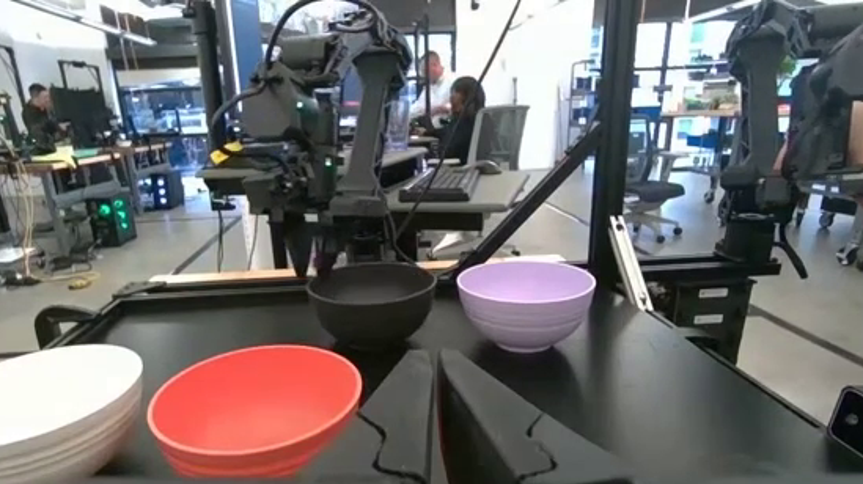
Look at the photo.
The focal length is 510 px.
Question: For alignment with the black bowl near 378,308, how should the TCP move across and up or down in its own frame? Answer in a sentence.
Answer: The in-plane displacement from the gripper axis to the black bowl near 378,308 amounts to 2.2 centimeters to the left and 14.9 centimeters down.

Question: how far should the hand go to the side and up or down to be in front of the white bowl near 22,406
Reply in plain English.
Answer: 31.6 centimeters to the left and 18.1 centimeters down, then it's aligned.

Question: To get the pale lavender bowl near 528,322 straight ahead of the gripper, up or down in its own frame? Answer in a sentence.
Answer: To aim directly at the pale lavender bowl near 528,322, the end effector must shift, in its own frame, down.

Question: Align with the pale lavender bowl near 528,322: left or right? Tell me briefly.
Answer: The pale lavender bowl near 528,322? right.

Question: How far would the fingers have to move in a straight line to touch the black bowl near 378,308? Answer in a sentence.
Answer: Distance is 43.1 centimeters.

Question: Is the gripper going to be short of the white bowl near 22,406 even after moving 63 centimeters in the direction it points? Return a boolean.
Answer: False

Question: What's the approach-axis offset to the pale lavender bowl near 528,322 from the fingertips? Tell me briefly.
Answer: About 38.1 centimeters.

